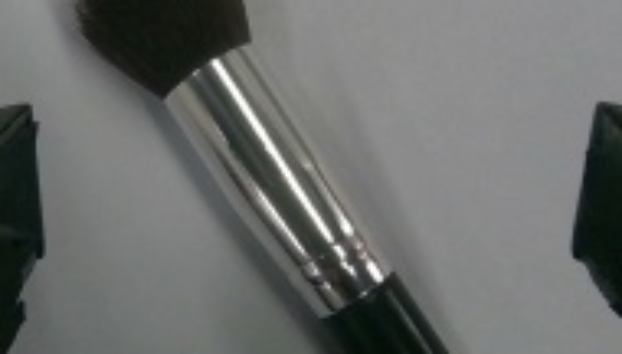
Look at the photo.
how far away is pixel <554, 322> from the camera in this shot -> around 6.0in
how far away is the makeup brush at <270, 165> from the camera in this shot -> around 5.0in
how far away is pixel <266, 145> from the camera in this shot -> around 5.1in
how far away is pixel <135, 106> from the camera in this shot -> around 5.7in
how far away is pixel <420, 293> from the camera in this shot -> around 5.9in
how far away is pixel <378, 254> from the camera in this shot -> around 5.2in
